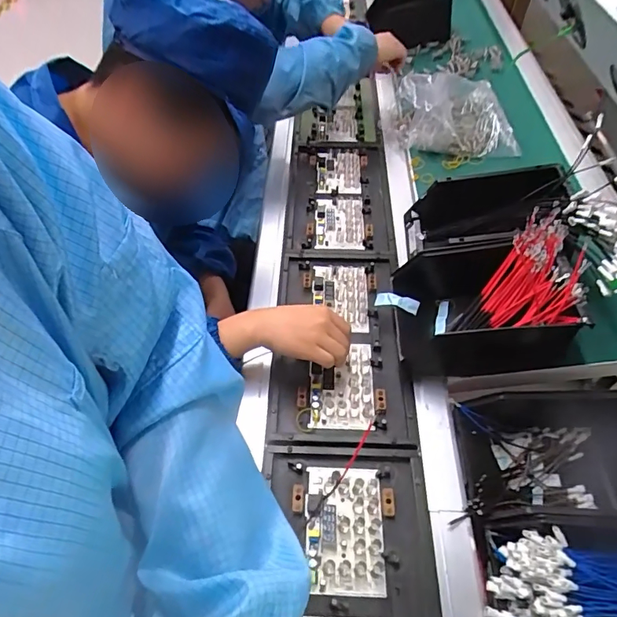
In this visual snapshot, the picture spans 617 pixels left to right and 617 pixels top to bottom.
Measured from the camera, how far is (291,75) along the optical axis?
811mm

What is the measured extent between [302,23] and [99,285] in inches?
39.78

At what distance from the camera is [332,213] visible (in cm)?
85.8

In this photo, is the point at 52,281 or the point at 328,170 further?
the point at 328,170

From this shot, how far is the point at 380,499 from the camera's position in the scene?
1.812 ft

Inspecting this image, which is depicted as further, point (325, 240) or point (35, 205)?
point (325, 240)

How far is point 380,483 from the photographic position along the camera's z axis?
568mm

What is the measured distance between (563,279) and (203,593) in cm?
53.9

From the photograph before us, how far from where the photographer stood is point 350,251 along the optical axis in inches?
31.85

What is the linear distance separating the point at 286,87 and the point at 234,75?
12.02 inches

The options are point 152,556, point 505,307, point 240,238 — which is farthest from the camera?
point 240,238

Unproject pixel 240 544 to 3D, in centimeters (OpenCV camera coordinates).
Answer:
(-4.2, 14.4, 27.8)

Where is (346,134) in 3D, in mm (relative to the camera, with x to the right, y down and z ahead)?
(85, -391, 1004)

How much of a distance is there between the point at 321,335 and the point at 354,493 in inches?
7.78

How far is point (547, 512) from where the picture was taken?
51.9 centimetres

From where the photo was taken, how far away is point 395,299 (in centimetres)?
67.8

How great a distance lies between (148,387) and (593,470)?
641 millimetres

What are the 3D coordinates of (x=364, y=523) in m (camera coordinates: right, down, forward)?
(0.066, 0.253, 0.536)

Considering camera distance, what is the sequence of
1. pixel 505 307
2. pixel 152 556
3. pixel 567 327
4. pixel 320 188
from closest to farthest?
pixel 152 556, pixel 567 327, pixel 505 307, pixel 320 188

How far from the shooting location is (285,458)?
1.910 ft

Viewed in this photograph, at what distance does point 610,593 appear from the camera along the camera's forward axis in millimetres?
489

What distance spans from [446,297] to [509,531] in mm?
334

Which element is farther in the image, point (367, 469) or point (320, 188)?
point (320, 188)
